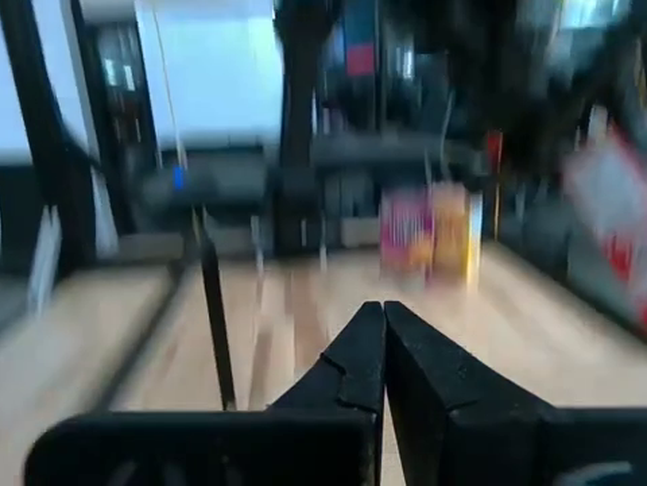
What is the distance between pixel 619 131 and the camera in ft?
0.95

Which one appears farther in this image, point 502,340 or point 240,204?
point 240,204

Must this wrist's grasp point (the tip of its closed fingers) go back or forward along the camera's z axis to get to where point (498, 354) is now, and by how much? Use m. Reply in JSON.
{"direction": "forward", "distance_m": 0.350}

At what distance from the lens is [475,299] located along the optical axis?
0.59 meters

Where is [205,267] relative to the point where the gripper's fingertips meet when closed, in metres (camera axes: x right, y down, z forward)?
(-0.094, -0.002, 0.187)

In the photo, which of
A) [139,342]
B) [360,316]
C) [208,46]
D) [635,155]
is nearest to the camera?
[360,316]

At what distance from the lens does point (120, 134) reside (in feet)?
11.01

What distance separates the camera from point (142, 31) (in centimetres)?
275.4

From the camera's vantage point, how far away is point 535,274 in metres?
0.66

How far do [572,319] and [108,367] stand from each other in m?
0.54

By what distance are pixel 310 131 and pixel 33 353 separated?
464 millimetres

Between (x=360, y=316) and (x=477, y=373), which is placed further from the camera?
(x=360, y=316)

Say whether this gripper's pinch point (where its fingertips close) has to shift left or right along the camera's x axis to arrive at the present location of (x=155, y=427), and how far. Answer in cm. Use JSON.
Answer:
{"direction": "left", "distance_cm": 2.9}

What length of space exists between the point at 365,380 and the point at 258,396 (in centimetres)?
38.3

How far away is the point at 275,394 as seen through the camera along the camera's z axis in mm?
421

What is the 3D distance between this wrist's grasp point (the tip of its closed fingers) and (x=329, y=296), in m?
0.52

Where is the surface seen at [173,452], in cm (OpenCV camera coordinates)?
(-1.2, 1.7, 3.6)

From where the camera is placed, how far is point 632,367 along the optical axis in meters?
0.35

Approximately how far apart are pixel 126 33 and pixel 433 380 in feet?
11.77

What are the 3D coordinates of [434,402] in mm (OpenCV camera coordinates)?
(16, 23, 62)

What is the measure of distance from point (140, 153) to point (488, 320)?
11.052 ft

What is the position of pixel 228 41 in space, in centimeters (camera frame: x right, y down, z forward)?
(-58.4, -124.8, 273.3)

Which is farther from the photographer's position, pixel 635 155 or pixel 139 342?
pixel 139 342

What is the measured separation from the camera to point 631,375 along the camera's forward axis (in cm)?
34.3

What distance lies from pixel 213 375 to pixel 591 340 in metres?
0.41

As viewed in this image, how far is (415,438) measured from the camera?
7.2 centimetres

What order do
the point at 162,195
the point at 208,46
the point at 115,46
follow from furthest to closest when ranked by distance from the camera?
the point at 115,46 → the point at 208,46 → the point at 162,195
